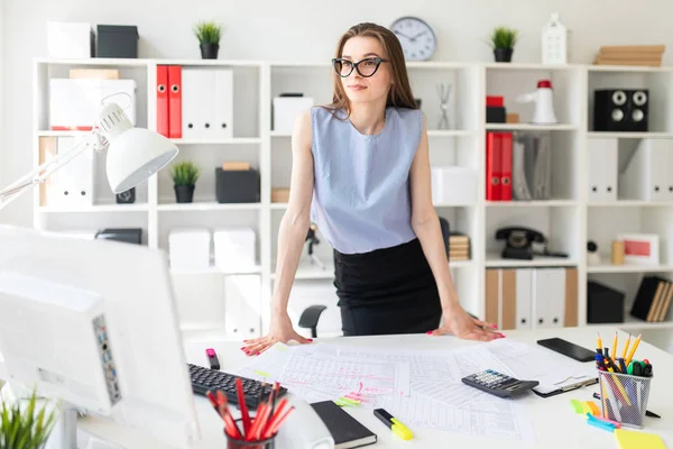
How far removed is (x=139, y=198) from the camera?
3766mm

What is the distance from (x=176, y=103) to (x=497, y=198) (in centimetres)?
180

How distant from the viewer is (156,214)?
349 centimetres

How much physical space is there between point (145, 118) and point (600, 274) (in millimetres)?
2881

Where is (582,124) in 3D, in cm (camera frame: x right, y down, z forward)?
(138, -56, 372)

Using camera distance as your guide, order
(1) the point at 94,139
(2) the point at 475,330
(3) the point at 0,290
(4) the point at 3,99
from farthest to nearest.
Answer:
(4) the point at 3,99, (2) the point at 475,330, (1) the point at 94,139, (3) the point at 0,290

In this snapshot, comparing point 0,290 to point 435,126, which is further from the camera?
point 435,126

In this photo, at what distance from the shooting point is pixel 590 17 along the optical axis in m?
3.98

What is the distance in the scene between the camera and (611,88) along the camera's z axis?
402cm

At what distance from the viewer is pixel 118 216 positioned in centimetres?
373

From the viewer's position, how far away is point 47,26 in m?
3.40

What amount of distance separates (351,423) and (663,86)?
3.49m

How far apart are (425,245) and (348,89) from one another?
1.82 feet

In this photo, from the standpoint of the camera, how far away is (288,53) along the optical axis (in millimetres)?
3789

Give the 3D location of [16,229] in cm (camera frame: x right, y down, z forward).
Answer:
(-50, 1, 103)

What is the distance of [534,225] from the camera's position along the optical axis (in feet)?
13.3

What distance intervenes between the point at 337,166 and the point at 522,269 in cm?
207

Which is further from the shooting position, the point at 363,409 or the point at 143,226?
the point at 143,226

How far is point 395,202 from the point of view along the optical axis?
6.67ft

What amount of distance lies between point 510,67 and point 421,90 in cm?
52

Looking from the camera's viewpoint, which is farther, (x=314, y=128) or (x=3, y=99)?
(x=3, y=99)

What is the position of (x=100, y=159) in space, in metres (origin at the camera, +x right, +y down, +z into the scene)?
(-1.31, -0.36, 3.68)

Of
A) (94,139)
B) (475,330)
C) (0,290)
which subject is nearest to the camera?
(0,290)
